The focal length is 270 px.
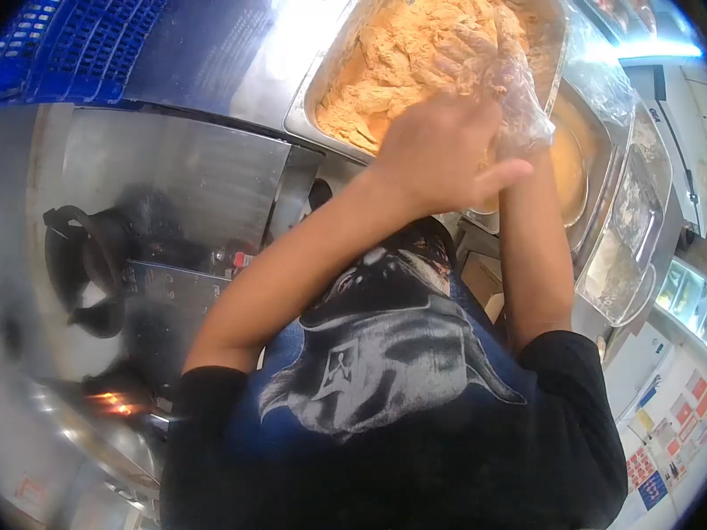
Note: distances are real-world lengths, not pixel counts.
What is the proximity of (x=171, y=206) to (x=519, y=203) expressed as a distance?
2.022 ft

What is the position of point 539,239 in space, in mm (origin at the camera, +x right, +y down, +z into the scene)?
(191, -27, 229)

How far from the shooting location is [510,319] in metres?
0.292

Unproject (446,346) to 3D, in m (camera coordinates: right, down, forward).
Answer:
(0.048, 0.041, 0.130)

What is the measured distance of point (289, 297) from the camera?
0.232 m

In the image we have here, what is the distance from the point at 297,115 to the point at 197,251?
0.361 meters

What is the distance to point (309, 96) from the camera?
0.285 meters

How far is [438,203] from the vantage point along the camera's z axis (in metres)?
0.213

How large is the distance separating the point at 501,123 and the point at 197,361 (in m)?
0.388

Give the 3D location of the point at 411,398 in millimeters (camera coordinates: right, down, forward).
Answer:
(23, 53, 97)

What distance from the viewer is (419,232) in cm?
37.8

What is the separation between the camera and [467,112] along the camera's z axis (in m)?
0.181

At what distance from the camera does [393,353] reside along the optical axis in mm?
126

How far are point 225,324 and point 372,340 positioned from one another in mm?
158

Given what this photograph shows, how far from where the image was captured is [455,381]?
0.103 metres

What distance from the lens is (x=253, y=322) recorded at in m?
0.232
